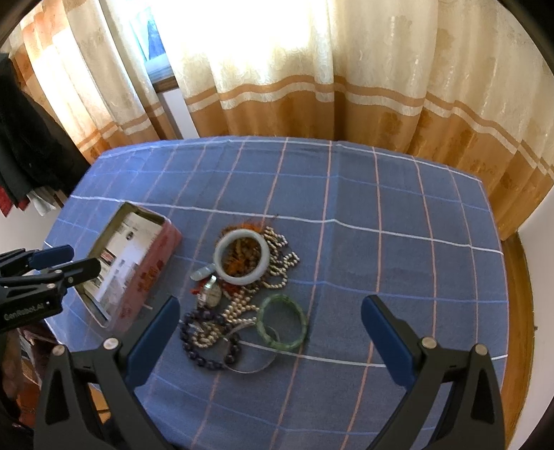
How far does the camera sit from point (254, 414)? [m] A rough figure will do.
About 0.18 meters

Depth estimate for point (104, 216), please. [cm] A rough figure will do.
About 40 centimeters

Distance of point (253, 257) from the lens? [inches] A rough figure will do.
About 11 inches

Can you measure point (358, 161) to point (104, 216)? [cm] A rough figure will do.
About 57 centimeters

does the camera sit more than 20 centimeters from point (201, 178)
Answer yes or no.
Yes

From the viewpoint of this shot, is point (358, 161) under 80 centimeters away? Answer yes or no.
Yes

